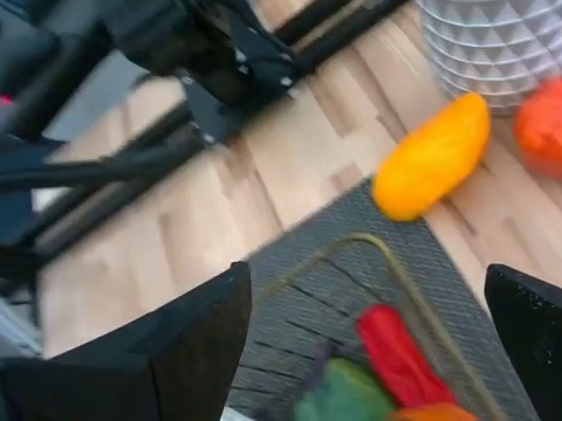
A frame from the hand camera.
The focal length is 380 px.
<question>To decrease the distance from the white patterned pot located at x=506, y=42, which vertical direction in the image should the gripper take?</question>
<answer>Up</answer>
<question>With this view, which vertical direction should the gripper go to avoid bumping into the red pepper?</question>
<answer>Up</answer>
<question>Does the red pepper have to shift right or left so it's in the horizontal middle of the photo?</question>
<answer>Left</answer>
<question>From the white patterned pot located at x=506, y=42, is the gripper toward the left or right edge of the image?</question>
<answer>Left</answer>
